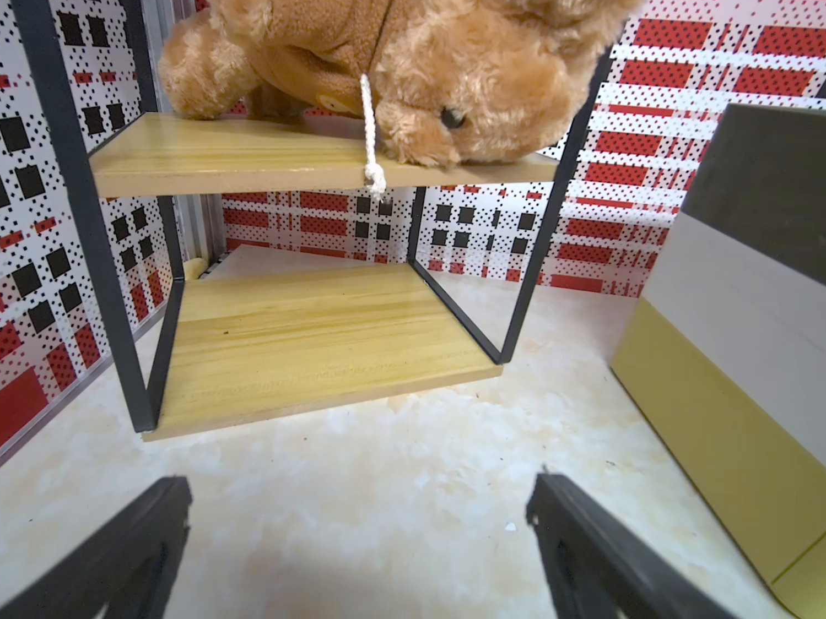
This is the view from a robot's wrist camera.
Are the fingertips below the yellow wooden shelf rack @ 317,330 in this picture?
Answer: Yes.
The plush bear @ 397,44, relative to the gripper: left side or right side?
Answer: My answer: right.
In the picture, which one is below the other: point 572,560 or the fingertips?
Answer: Point 572,560 appears below the fingertips in the picture.
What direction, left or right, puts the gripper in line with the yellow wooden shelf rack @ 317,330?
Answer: Left.
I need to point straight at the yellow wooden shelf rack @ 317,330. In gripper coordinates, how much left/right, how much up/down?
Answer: Move 0.040 meters left and 0.110 meters down.
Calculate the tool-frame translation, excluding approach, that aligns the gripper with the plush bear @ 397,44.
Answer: Move the gripper 0.020 meters right and 0.105 meters up.
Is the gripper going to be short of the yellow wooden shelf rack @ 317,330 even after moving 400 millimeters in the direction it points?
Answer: No.
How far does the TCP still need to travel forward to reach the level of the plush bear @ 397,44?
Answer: 0.165 meters or so.
